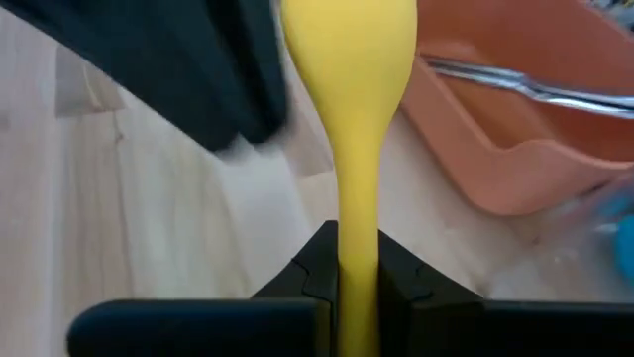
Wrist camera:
Prompt: distance camera pixel (613,142)
(Unit: cm) Digits only.
Response: 21.3

Prompt: checking depth order, pixel (208,28) or pixel (60,336) nearer the camera?
Response: pixel (208,28)

Prompt: Which is the closer of the two, pixel (229,297) or pixel (463,242)?
Response: pixel (229,297)

Prompt: Range to pixel (77,188) in cm? Digits only.
Response: 18.0

Prompt: What's the spatial distance between pixel (229,297) and pixel (613,142) in cm? Digits only.
Response: 26.0

Prompt: how far away is pixel (37,59) from the camera in this shot
(Unit: cm) Digits only.
Response: 22.8

